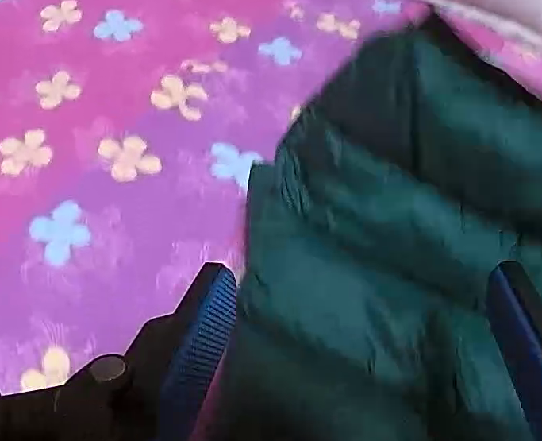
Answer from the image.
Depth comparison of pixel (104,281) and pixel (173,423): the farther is pixel (104,281).
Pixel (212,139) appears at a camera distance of 328 mm.
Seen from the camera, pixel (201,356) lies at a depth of 98 mm.
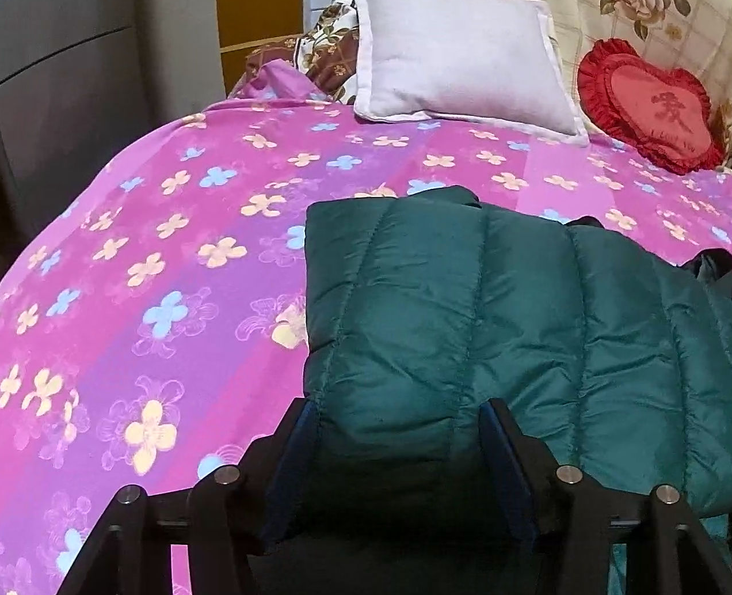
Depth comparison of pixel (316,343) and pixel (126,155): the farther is pixel (126,155).
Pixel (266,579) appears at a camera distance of 85 mm.
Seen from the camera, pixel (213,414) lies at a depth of 163 mm.
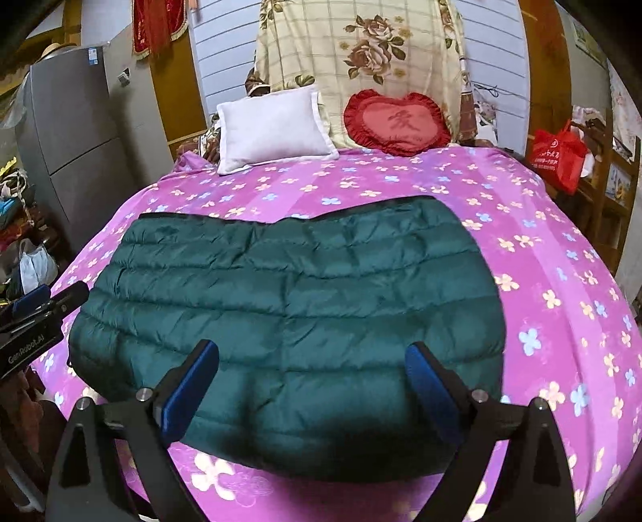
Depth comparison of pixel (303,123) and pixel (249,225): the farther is pixel (303,123).
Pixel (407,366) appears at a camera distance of 113 mm.
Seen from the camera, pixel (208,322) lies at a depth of 169 mm.
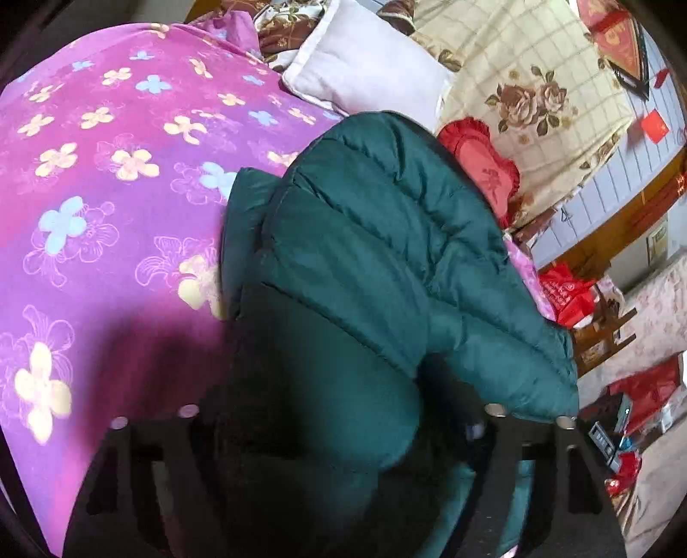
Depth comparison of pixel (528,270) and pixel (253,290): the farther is pixel (528,270).
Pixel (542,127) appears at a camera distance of 606 mm.
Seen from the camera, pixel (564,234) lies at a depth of 990 mm.
